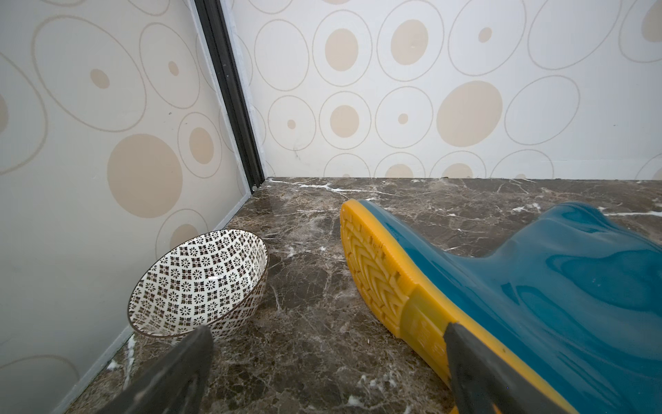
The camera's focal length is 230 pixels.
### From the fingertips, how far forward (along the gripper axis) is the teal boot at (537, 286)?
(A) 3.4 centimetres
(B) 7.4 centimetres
(B)

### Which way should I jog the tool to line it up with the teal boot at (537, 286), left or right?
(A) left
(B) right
(B)

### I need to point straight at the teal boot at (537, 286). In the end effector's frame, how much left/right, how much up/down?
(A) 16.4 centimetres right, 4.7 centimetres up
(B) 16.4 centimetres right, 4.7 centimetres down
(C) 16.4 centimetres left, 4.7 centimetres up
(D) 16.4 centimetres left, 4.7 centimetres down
(B)

